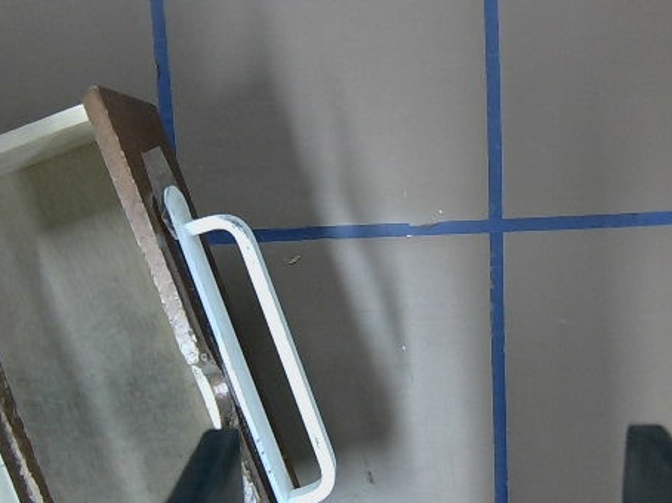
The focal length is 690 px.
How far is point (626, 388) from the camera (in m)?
0.519
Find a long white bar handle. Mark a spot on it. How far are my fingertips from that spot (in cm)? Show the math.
Where the fingertips would meet: at (433, 446), depth ≈ 15.9 cm
Long white bar handle: at (293, 499), depth ≈ 38.3 cm
Ahead = object depth − fingertip depth = 38.3 − 15.9 = 22.4 cm
Right of the fingertips ≈ -6.1 cm
Down from the fingertips ≈ 8.3 cm
Distance = √(ahead² + right² + down²) = √(22.4² + (-6.1)² + 8.3²) = 24.7 cm
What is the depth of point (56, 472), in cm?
46.4
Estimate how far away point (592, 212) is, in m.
0.501
